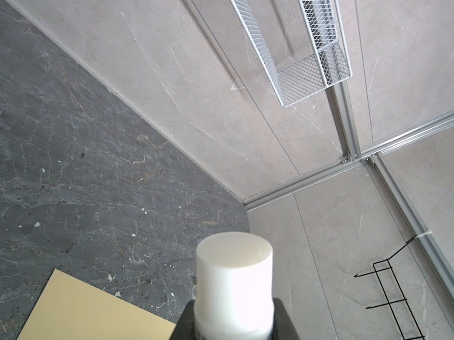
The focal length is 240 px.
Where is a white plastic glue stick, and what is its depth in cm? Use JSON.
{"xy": [234, 298], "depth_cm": 6.3}
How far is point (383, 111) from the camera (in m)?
0.676
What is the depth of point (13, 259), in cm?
24.9
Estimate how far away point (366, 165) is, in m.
0.796
